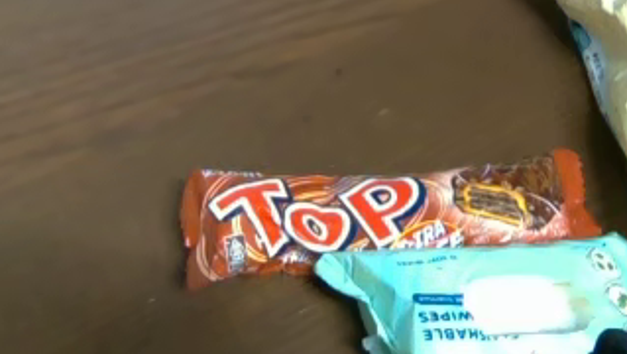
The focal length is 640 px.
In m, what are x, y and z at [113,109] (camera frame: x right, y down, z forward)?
(-0.100, -0.034, 0.310)

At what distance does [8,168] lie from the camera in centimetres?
28.3

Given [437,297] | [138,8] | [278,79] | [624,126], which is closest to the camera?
[437,297]

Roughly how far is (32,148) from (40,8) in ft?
0.359

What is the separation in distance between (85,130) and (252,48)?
0.330 feet

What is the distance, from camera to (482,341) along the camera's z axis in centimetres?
21.3

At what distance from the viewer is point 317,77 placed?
1.093 feet

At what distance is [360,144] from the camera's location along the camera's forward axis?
30.6 centimetres

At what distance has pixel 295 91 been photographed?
1.069 feet

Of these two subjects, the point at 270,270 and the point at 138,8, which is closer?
the point at 270,270

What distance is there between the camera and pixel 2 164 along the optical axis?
0.284 meters

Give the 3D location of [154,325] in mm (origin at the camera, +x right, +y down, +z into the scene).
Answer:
(-61, 56, 243)

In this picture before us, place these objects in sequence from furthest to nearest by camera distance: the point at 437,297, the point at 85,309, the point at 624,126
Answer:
1. the point at 624,126
2. the point at 85,309
3. the point at 437,297

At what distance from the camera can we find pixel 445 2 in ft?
1.252

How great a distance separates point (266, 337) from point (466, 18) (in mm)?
227

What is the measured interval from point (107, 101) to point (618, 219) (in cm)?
24.4

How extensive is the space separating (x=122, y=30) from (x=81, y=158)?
0.307 feet

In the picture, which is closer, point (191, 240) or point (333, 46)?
point (191, 240)

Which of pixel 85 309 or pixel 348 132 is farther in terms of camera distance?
pixel 348 132

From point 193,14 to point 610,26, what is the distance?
0.220 metres

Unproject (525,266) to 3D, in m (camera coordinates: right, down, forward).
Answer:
(0.074, 0.031, 0.230)

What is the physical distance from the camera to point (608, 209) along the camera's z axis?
0.291m

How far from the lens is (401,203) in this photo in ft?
0.870
